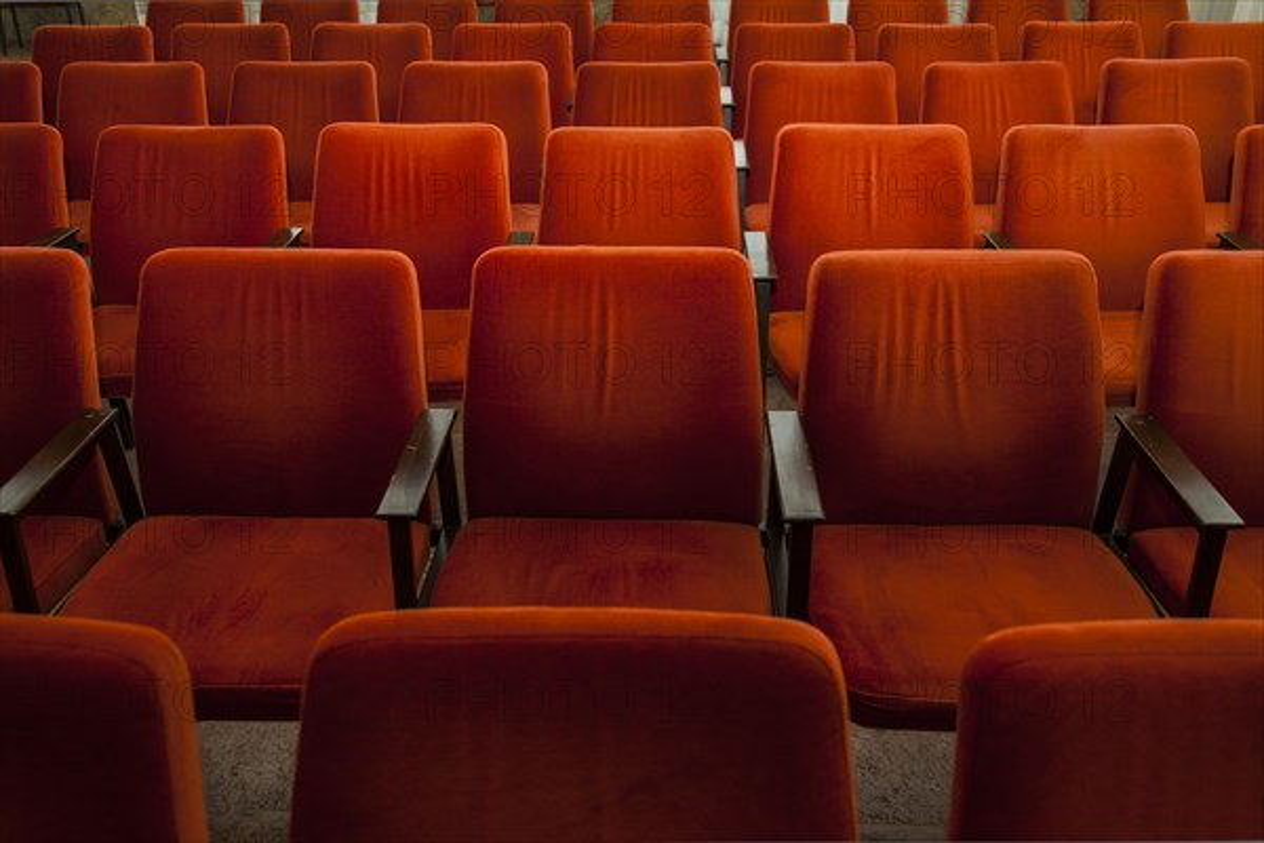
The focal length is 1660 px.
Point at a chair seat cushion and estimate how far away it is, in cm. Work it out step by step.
Position in the image: (243, 597)
Opposite edges: (66, 605), (390, 593)
Size in the image = √((390 - 66)² + (605 - 593)²) = 324 px
Real size ≈ 46.0 cm
Distance from the camera = focal length × real size / size in the image = 1660 × 46.0 / 324 = 235.7 cm
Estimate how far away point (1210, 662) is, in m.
1.555
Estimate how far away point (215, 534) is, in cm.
248.3
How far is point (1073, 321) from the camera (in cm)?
240.7
